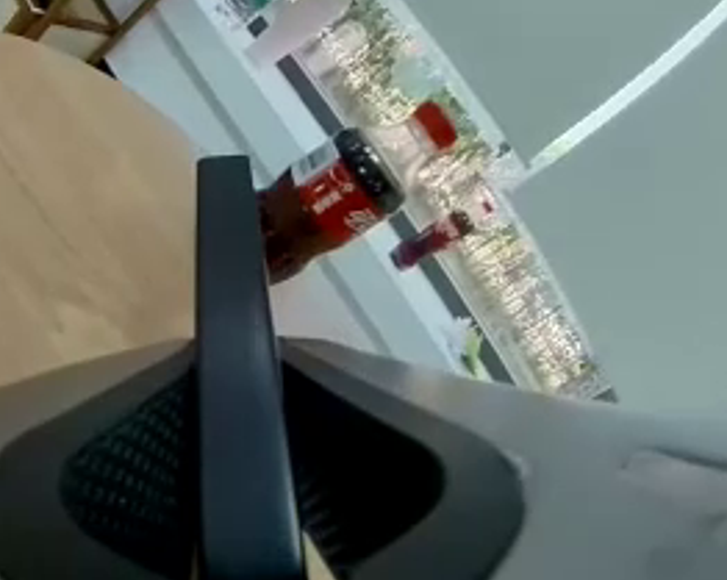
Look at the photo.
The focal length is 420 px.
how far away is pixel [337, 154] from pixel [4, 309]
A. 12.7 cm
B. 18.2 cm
B
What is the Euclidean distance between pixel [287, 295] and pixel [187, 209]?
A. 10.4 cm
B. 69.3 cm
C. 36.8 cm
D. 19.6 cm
A
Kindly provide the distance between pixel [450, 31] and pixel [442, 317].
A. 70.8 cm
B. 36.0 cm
A
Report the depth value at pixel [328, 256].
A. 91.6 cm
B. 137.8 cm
A
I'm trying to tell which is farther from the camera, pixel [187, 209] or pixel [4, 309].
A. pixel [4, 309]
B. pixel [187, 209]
B
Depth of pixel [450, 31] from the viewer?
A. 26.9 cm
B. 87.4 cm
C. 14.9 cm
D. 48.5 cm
B
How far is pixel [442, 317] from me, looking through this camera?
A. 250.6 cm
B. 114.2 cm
B
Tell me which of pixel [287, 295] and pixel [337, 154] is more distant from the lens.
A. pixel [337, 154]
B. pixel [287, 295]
B
